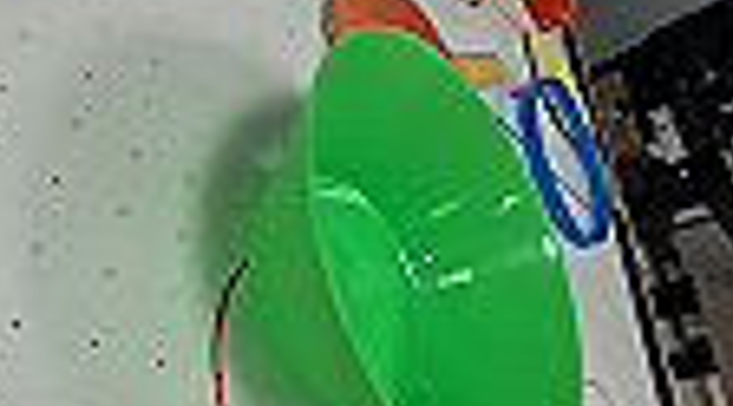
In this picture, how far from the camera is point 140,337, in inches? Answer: 8 in.
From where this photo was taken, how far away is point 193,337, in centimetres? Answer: 22 cm.
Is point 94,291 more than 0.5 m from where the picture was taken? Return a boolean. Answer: False
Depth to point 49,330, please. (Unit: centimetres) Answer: 18 cm.
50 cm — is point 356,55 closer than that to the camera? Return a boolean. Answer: True
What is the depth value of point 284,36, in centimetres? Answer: 33 cm.
